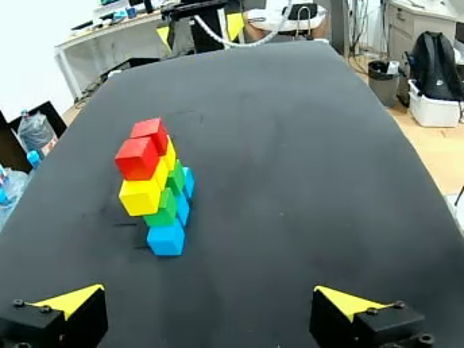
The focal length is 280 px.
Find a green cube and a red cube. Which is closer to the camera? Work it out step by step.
Green cube: at (165, 215), depth ≈ 29.1 cm
Red cube: at (138, 157), depth ≈ 25.4 cm
Depths: 25.4 < 29.1
Answer: red cube
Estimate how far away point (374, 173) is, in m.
0.331
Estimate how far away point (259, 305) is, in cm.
24.8
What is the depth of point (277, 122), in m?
0.455
